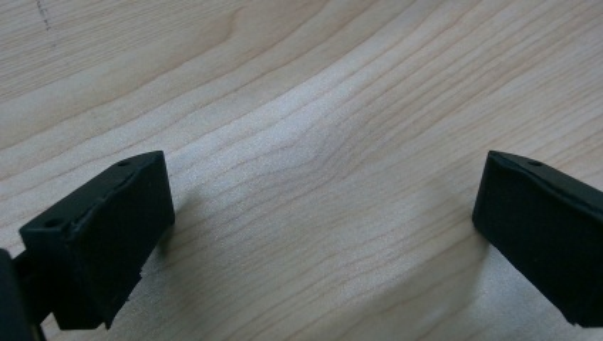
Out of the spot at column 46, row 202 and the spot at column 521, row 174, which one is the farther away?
The spot at column 46, row 202

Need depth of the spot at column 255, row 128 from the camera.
10.7cm

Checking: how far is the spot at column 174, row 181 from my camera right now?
9.9cm

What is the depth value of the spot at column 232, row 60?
11.8cm

